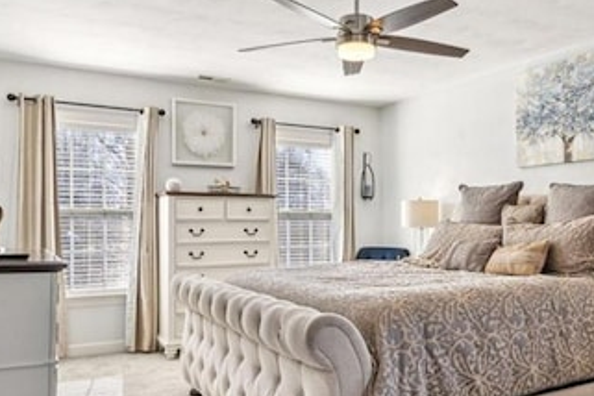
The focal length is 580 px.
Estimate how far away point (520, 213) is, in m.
4.195
